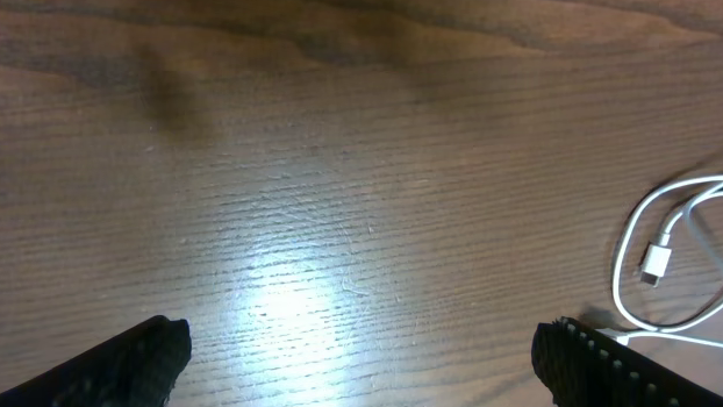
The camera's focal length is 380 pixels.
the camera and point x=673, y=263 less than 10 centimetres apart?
No.
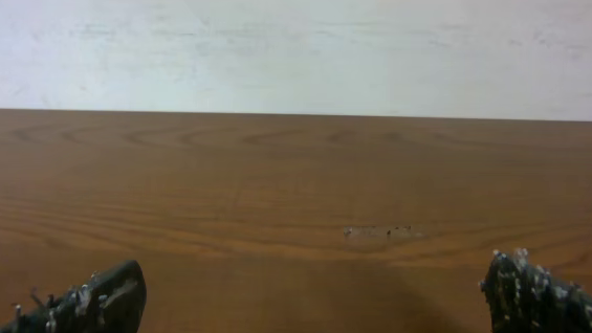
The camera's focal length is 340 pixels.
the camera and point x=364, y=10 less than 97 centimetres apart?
Yes.
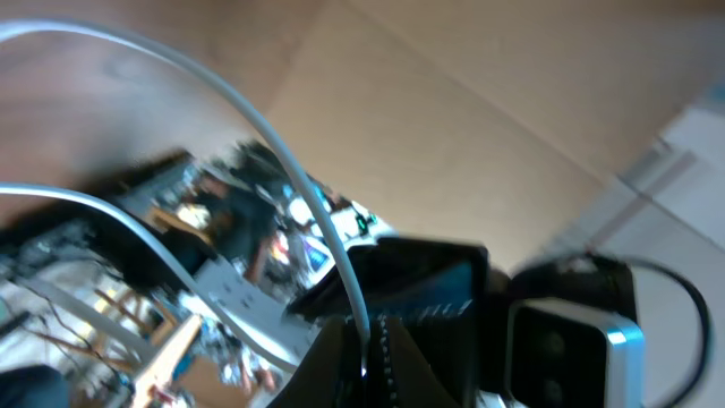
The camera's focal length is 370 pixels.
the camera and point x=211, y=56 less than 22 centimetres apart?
No.
